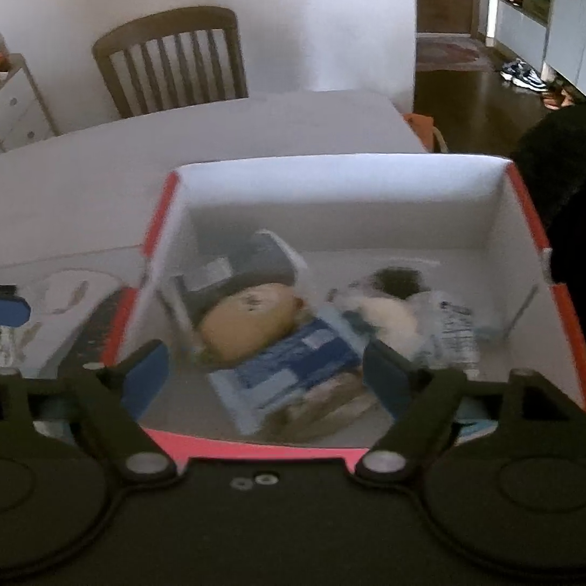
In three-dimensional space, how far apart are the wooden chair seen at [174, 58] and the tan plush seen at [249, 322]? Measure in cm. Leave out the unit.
112.4

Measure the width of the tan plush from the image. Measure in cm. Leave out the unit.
4.2

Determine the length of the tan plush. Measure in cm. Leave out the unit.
7.5

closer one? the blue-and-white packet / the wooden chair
blue-and-white packet

